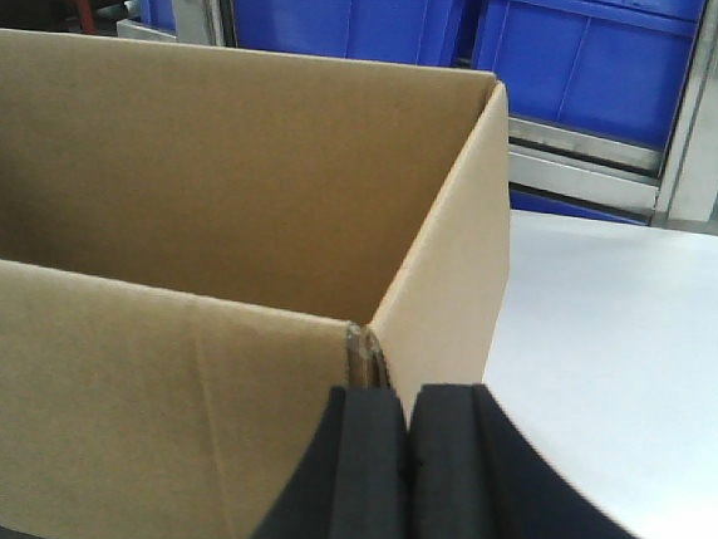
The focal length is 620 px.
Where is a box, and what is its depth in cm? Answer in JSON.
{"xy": [594, 67], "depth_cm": 76.6}
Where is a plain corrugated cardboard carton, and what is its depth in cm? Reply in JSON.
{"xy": [226, 217], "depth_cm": 44.1}
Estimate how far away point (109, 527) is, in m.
0.207
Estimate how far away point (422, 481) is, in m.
0.082
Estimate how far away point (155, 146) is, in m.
0.420
